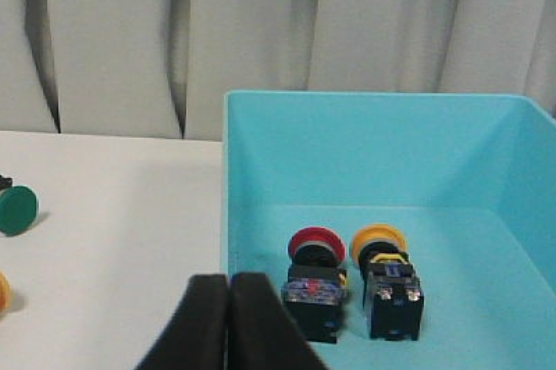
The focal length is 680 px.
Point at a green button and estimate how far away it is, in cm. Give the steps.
Location: (14, 214)
Edges: (14, 187), (14, 234)
Apparent size = 234 - 187 = 47 px
Real size ≈ 3.7 cm
Depth = focal length · real size / apparent size = 680 · 3.7 / 47 = 53.5 cm
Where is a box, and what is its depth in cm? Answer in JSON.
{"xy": [508, 277], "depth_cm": 49.3}
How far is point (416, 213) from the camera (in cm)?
56.8
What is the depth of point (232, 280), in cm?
10.9
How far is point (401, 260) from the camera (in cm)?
43.9
